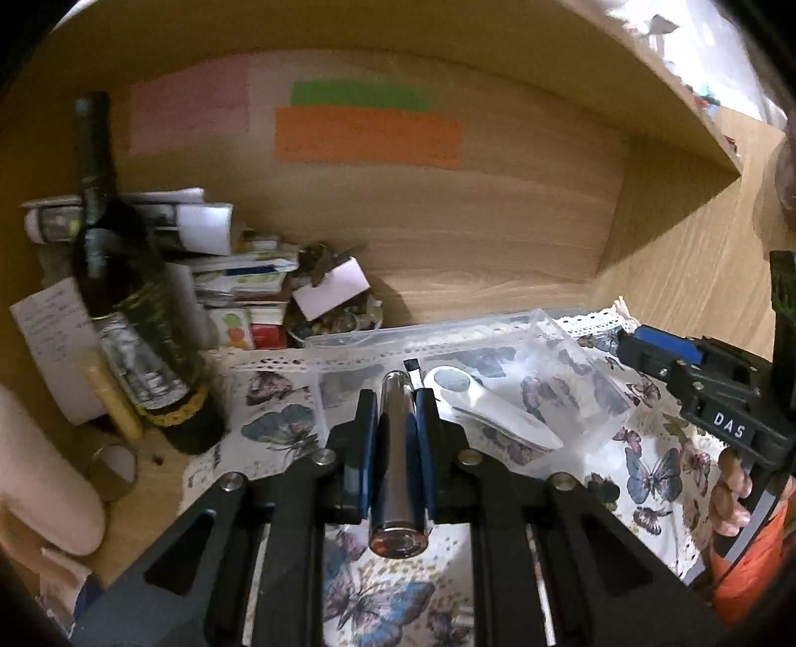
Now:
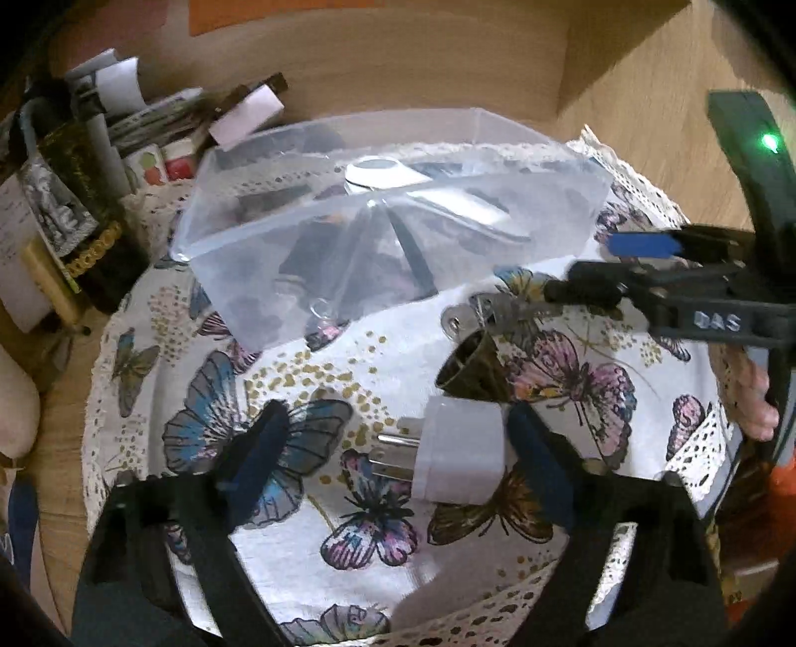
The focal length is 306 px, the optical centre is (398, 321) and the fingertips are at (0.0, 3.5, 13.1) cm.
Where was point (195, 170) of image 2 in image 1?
[283, 341]
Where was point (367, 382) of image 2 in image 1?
[445, 570]
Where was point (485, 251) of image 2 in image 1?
[527, 460]
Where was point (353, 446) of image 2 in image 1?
[435, 608]
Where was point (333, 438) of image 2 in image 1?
[422, 604]
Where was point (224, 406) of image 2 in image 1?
[341, 583]
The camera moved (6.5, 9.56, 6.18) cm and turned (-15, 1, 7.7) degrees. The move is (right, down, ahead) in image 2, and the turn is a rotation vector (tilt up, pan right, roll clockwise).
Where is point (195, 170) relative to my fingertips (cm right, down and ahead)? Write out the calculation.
Match in image 1: (283, 341)
Lens distortion: too large to triangulate
Depth: about 20.4 cm
Right of the camera: about -18.2 cm
Down from the camera: about -13.5 cm
From the fingertips = (right, down, depth) - fingertips = (-18.2, -13.5, 20.4) - (0.0, 3.5, 13.1) = (-18.2, -17.0, 7.3) cm
Would closing now pinch that exact spot? no
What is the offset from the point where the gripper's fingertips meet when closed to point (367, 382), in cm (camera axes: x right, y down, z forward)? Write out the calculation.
Match in image 1: (445, 570)
Lens distortion: too large to triangulate
Depth: about 14.1 cm
Right of the camera = (x - centre x) * depth / focal length = (367 - 398) * 14.1 / 306 = -1.4 cm
Down from the camera = (y - centre y) * depth / focal length = (382 - 321) * 14.1 / 306 = 2.8 cm
From the fingertips = (right, down, depth) - fingertips = (-1.4, 2.8, 14.1) - (0.0, 3.5, 13.1) = (-1.4, -0.7, 1.0) cm
Would closing now pinch that exact spot? maybe
